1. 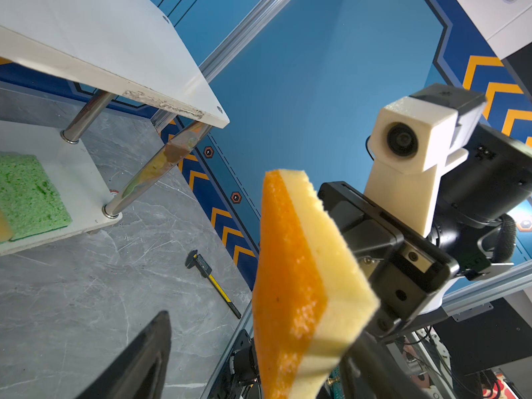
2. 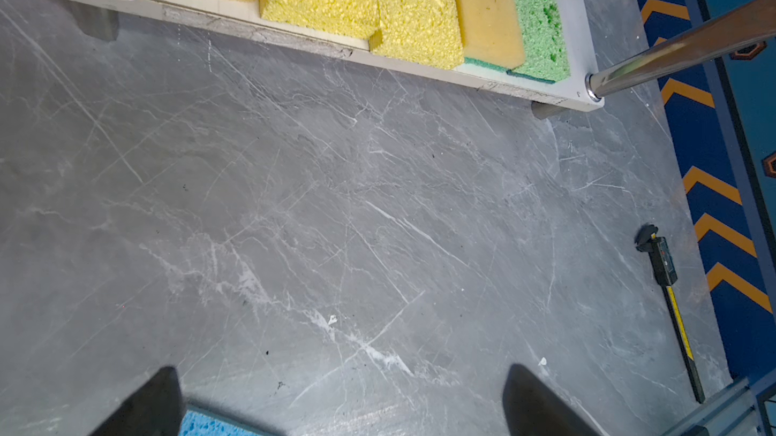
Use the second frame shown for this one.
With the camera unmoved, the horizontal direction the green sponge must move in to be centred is left.
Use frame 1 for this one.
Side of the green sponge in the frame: left.
